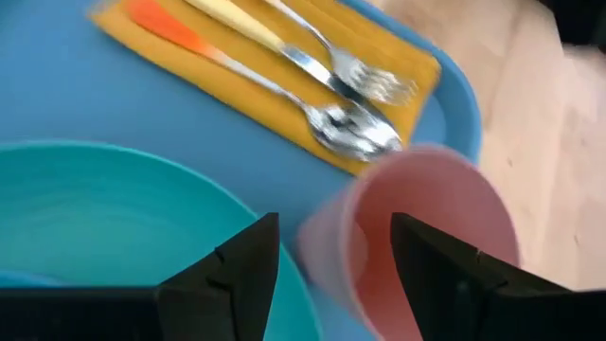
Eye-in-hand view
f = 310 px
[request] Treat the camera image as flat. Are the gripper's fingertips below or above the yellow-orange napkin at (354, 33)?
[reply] In the camera image, the gripper's fingertips are below the yellow-orange napkin at (354, 33).
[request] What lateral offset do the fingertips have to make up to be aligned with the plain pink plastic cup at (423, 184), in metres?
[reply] 0.045 metres to the right to line up with the plain pink plastic cup at (423, 184).
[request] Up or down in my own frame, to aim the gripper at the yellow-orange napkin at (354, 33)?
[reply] In gripper coordinates, the vertical direction toward the yellow-orange napkin at (354, 33) is up.
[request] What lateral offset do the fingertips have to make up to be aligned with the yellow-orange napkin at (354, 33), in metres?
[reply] 0.029 metres to the right to line up with the yellow-orange napkin at (354, 33).
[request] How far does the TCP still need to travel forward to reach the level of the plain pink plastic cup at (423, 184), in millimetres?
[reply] 36 millimetres or so.
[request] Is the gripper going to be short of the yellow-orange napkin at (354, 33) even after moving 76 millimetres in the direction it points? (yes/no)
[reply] yes
